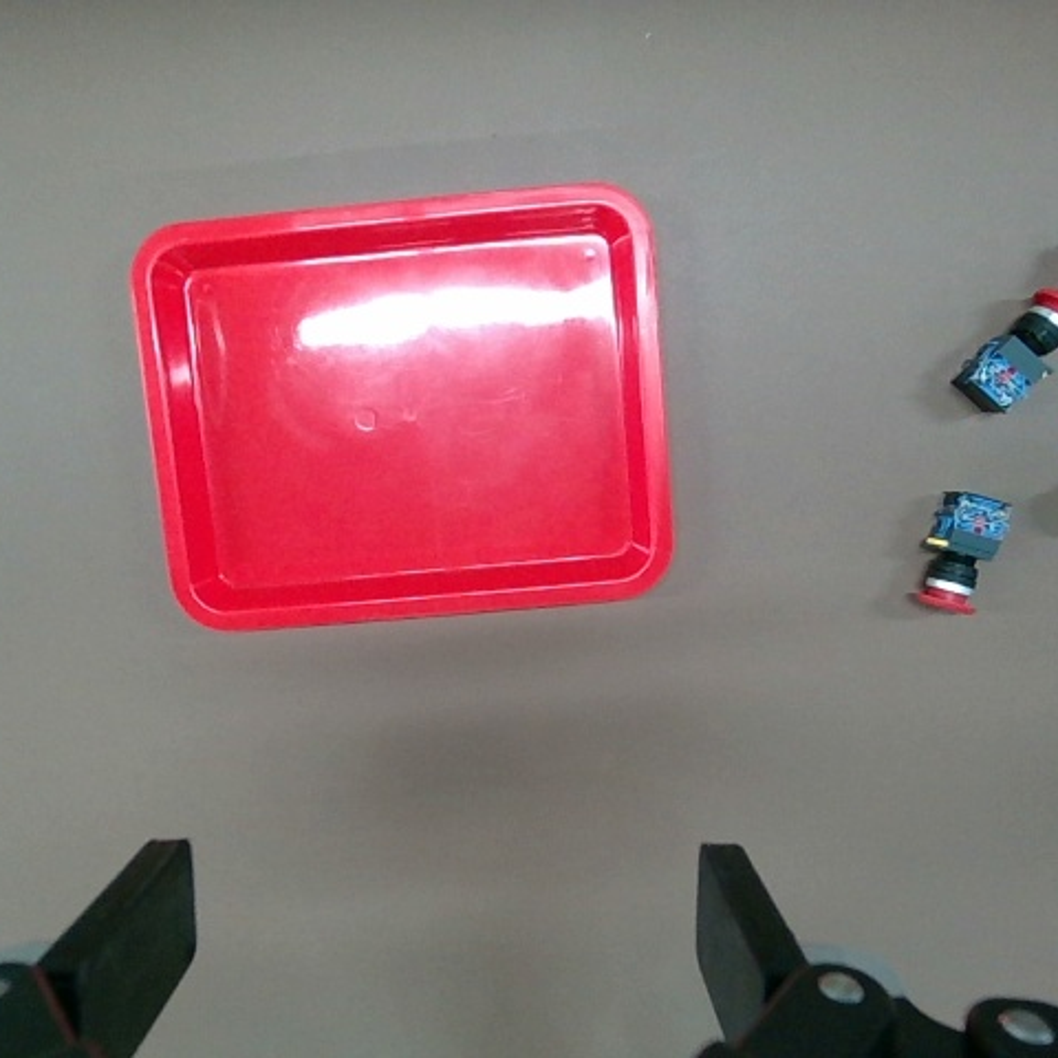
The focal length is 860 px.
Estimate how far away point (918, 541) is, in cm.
58.0
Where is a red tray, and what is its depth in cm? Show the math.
Position in the image: (404, 395)
Opposite edges: (152, 431), (659, 386)
Size in the image = √((659 - 152)² + (431 - 386)²) = 509 px
Actual size ≈ 32.8 cm
Distance = focal length · actual size / size in the image = 860 · 32.8 / 509 = 55.4 cm
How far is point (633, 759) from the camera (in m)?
0.601
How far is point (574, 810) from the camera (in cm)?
60.7
